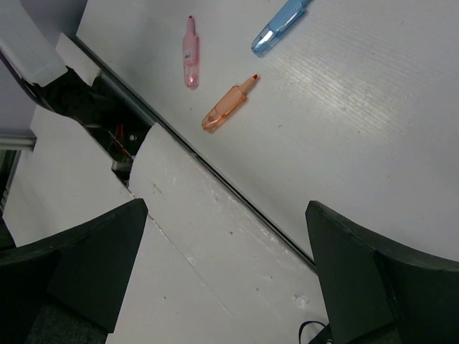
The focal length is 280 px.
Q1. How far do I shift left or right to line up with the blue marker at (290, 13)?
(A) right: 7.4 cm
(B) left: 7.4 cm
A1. A

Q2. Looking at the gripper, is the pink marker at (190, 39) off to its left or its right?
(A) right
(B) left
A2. B

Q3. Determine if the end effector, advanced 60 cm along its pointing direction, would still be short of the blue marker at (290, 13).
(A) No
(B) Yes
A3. A

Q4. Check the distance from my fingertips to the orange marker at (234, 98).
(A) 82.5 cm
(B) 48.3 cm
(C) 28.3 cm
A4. C

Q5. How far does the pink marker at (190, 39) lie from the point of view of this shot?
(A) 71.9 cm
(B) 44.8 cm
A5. B

